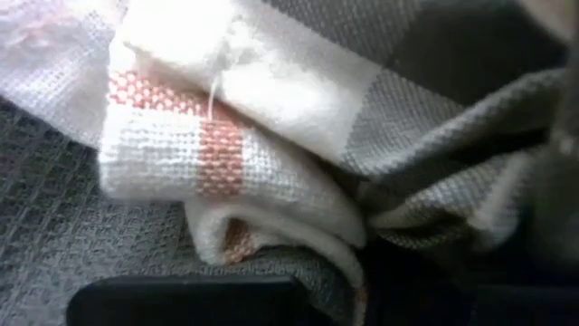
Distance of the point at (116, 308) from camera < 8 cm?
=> Yes
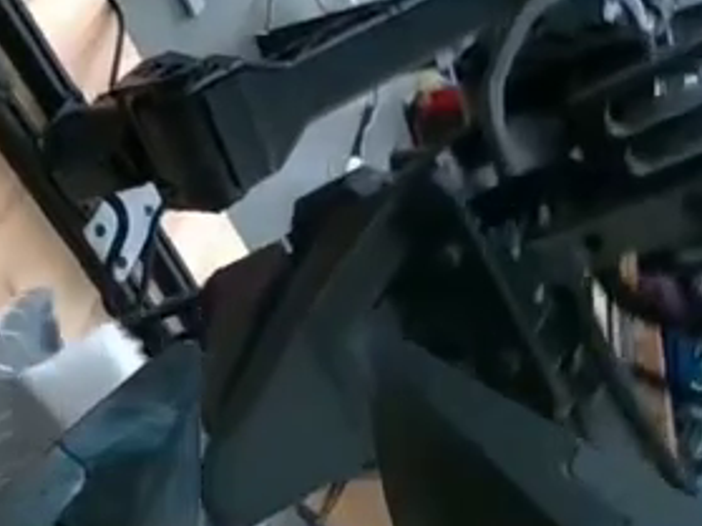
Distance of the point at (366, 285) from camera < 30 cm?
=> Yes
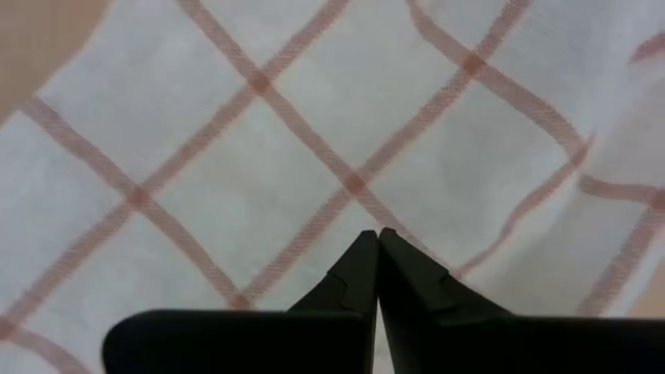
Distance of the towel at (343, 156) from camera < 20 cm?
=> Yes
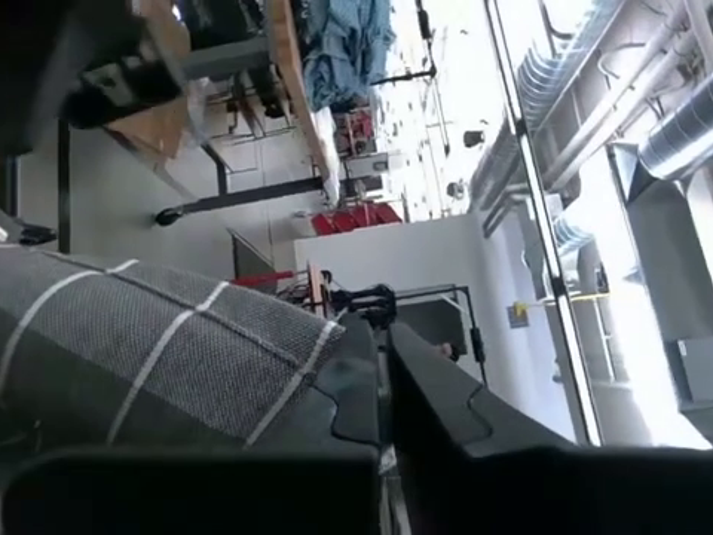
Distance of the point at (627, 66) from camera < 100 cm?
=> No
